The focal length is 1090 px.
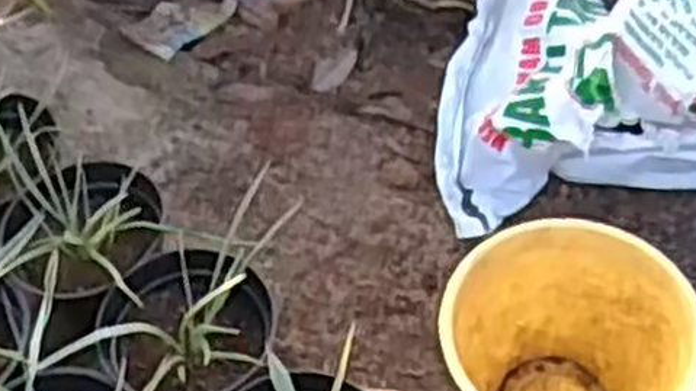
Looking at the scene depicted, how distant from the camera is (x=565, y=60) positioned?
3.001ft

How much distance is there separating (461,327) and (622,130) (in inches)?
9.57

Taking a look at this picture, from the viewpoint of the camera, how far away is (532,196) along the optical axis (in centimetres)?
96.1

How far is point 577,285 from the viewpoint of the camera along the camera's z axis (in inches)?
32.68

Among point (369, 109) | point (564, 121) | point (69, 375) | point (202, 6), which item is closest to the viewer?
point (69, 375)

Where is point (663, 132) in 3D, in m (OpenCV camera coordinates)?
(0.260, -0.051, 0.899)

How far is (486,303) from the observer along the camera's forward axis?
2.670 feet

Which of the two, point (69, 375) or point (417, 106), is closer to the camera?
point (69, 375)

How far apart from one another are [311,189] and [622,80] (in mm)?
289

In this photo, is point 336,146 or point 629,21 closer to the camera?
point 629,21

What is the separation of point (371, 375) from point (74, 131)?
39.2cm

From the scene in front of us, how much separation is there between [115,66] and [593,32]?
1.598 ft

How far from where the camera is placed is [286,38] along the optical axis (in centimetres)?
112.5

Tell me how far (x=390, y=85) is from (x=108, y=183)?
327 mm

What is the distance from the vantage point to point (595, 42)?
0.898 metres

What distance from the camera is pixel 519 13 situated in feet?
3.247

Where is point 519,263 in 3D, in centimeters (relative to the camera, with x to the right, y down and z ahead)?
(12.8, 5.1, 81.1)

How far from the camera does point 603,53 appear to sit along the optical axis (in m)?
0.882

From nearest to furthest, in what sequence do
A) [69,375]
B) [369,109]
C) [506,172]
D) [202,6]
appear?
1. [69,375]
2. [506,172]
3. [369,109]
4. [202,6]

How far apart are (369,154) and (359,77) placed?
4.49 inches

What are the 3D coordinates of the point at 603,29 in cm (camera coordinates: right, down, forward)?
(21.4, -13.9, 91.2)

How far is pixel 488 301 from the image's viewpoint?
814mm

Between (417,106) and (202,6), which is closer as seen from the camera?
(417,106)
